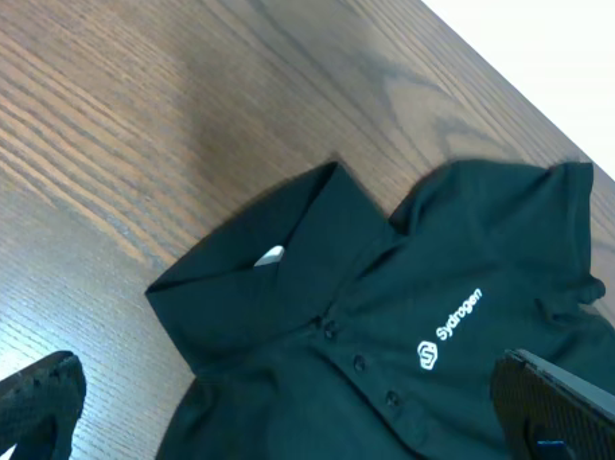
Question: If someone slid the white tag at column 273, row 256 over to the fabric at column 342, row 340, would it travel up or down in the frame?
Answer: Down.

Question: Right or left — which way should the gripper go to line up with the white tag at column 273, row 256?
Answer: Left.

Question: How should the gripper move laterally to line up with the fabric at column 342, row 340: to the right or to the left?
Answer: Right.

